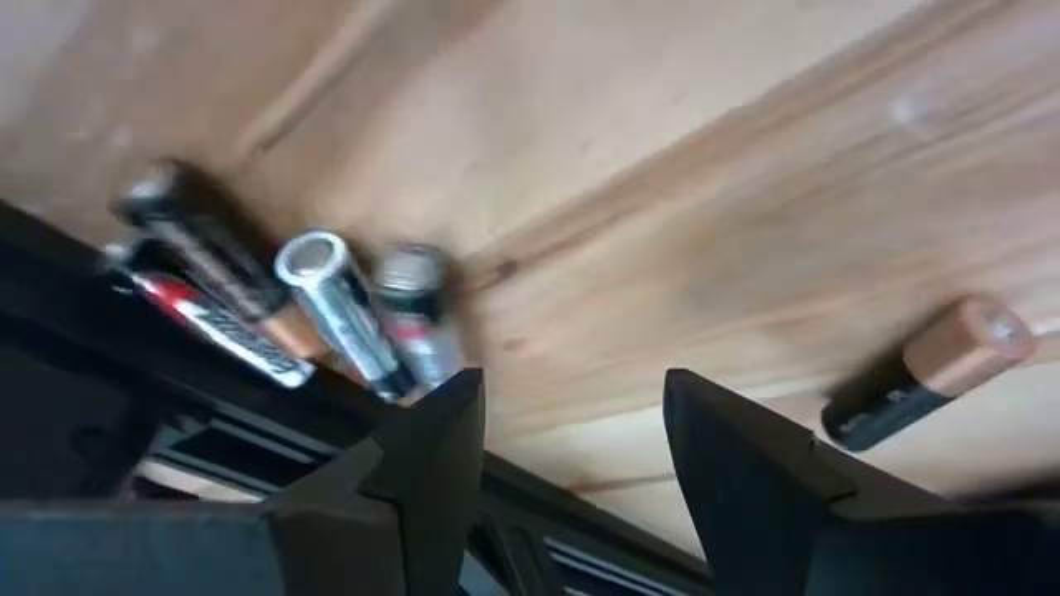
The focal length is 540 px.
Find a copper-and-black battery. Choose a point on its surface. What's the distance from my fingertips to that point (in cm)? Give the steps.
Where the fingertips would meet: pixel (583, 396), depth ~ 11.0 cm
Copper-and-black battery: pixel (978, 341), depth ~ 10.7 cm
Ahead = object depth - fingertip depth = 10.7 - 11.0 = -0.3 cm
Right of the fingertips ~ 8.0 cm
Down from the fingertips ~ -1.1 cm
Straight-line distance = sqrt(ahead**2 + right**2 + down**2) = sqrt((-0.3)**2 + 8.0**2 + (-1.1)**2) = 8.1 cm
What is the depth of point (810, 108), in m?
0.078
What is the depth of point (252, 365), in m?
0.136
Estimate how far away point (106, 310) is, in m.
0.118
